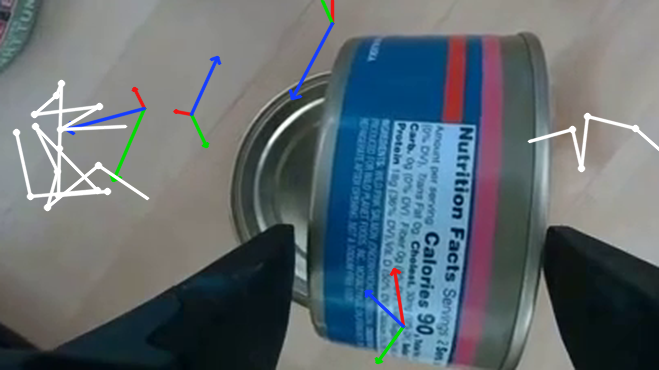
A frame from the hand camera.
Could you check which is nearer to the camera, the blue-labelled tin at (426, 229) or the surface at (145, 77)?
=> The blue-labelled tin at (426, 229)
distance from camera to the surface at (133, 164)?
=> About 0.212m
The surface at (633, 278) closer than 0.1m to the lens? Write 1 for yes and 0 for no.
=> 1
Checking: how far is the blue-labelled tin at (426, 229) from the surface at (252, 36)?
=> About 0.133m
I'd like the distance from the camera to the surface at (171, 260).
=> About 0.220m
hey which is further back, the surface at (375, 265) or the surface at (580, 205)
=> The surface at (580, 205)
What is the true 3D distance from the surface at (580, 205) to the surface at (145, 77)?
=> About 0.186m
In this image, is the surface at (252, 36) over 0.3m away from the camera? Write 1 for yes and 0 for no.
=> 0
